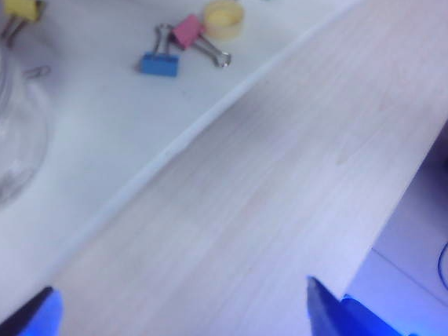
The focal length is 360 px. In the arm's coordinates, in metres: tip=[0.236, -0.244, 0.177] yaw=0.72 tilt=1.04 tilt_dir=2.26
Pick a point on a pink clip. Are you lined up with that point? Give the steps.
Pink clip: at (189, 30)
Spot straight below the gripper: (185, 335)
Error right in the picture ≈ -0.008 m
Error up in the picture ≈ 0.201 m
Picture right, in the arm's axes = (cos(yaw), sin(yaw)) = (cos(0.72), sin(0.72)) = (0.752, 0.659)
Picture up, in the arm's axes = (-sin(yaw), cos(yaw)) = (-0.659, 0.752)
Move = error right × picture right + error up × picture up = -0.008 × (0.752, 0.659) + 0.201 × (-0.659, 0.752) = (-0.138, 0.146) m
Target = tip + move = (0.236, -0.244) + (-0.138, 0.146) = (0.098, -0.098) m
Length of the move = √((-0.138)² + 0.146²) = 0.201 m
Lined up (within 0.02 m)? 0.201 ≥ 0.02, so no
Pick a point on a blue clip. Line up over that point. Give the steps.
Blue clip: at (159, 65)
Spot straight below the gripper: (185, 335)
Error right in the picture ≈ -0.028 m
Error up in the picture ≈ 0.167 m
Picture right, in the arm's axes = (cos(yaw), sin(yaw)) = (cos(0.72), sin(0.72)) = (0.752, 0.659)
Picture up, in the arm's axes = (-sin(yaw), cos(yaw)) = (-0.659, 0.752)
Move = error right × picture right + error up × picture up = -0.028 × (0.752, 0.659) + 0.167 × (-0.659, 0.752) = (-0.131, 0.107) m
Target = tip + move = (0.236, -0.244) + (-0.131, 0.107) = (0.105, -0.137) m
Length of the move = √((-0.131)² + 0.107²) = 0.169 m
Already lined up (within 0.02 m)? 0.169 ≥ 0.02, so no
